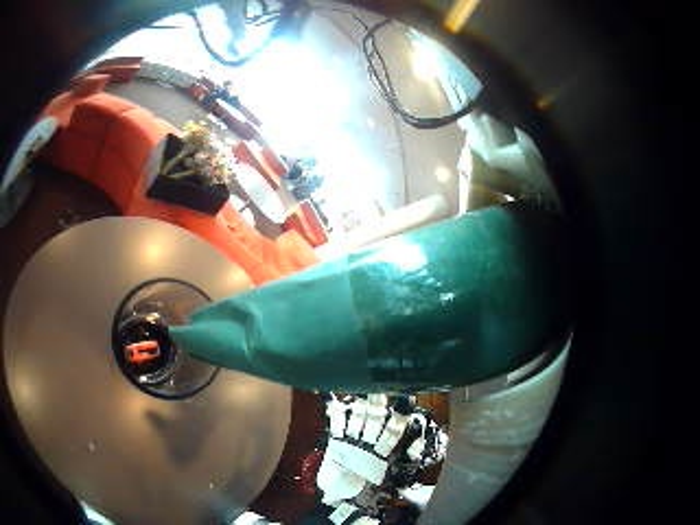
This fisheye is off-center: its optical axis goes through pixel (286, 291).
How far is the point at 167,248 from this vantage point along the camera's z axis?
1.261 ft

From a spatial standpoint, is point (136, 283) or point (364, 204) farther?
point (364, 204)

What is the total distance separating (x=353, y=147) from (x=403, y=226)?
2845mm

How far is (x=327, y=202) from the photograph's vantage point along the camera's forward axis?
473.5 centimetres

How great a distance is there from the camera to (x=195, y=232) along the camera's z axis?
24.88 inches

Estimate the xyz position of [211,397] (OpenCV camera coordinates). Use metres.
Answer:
(-0.185, 0.267, 0.346)

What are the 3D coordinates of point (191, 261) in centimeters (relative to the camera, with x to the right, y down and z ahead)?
(-27.6, -8.9, 44.3)

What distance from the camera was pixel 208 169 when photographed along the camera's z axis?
671mm

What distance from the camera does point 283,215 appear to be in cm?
219.5

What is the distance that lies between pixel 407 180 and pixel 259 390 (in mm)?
5255

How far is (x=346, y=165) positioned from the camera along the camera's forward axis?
148.70 inches

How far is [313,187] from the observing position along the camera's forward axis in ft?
15.18

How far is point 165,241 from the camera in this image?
0.38 meters

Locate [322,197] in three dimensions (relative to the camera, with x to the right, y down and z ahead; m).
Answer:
(1.222, -2.998, 4.728)

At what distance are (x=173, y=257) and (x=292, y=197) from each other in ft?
18.39

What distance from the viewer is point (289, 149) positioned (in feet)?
12.98

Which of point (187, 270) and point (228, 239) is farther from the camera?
point (228, 239)

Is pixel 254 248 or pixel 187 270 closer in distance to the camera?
pixel 187 270

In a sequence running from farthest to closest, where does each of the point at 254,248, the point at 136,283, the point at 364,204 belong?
1. the point at 364,204
2. the point at 254,248
3. the point at 136,283

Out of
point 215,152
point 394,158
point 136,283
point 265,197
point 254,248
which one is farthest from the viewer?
point 394,158

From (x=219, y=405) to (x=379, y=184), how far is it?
5556 millimetres

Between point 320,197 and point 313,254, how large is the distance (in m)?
3.00

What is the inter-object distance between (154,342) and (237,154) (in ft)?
11.83
